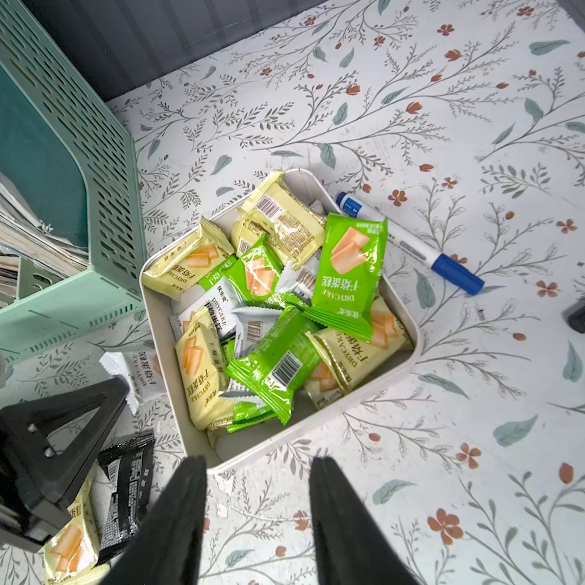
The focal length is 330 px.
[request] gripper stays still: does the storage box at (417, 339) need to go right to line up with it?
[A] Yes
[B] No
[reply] [B]
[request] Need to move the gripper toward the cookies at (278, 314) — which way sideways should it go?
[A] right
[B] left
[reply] [A]
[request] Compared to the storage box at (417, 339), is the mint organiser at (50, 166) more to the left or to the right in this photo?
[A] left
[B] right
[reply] [A]
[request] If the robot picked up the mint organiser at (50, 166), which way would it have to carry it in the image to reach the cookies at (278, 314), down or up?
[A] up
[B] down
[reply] [B]
